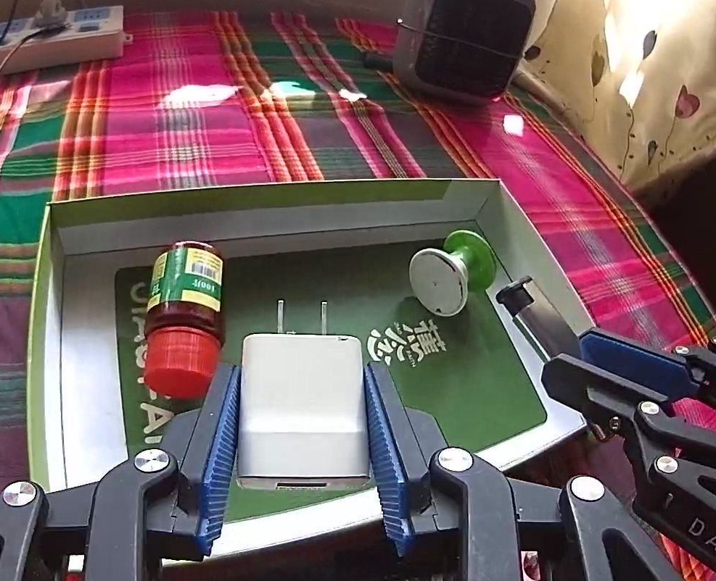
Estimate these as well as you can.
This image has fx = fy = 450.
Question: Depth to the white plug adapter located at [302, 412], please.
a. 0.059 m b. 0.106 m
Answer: b.

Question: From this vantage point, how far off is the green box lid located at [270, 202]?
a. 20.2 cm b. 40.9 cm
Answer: a.

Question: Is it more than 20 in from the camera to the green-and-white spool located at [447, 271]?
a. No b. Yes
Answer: a.

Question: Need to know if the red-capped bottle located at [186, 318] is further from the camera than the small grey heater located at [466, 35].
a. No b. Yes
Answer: a.

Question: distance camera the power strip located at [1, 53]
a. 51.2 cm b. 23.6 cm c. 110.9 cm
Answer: b.

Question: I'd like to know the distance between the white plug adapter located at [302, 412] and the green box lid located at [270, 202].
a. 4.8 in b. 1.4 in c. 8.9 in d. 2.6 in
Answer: a.

